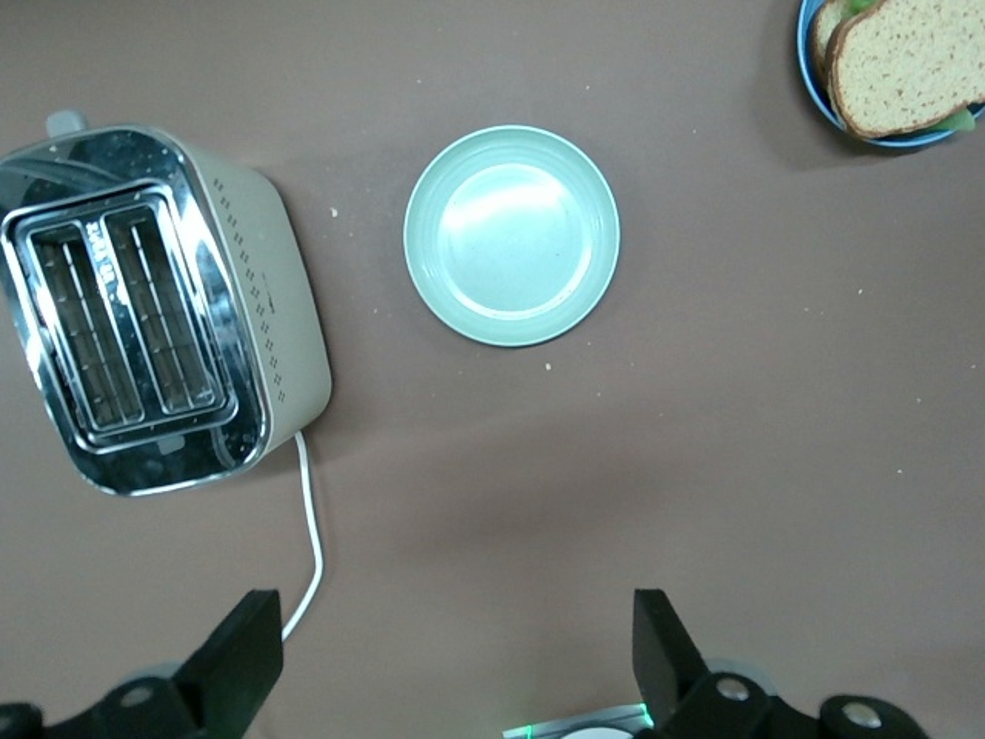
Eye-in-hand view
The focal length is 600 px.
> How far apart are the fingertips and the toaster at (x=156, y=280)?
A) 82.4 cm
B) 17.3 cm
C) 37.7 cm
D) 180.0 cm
C
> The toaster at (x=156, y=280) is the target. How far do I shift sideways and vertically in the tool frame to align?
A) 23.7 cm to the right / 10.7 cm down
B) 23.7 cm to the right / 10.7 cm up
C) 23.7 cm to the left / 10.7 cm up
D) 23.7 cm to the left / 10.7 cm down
C
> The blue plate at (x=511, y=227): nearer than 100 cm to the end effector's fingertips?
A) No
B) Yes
B
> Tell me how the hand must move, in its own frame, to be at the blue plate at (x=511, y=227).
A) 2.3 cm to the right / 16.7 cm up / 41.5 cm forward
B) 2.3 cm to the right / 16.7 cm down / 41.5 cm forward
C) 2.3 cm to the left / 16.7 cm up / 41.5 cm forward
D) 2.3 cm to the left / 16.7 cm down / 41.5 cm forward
A
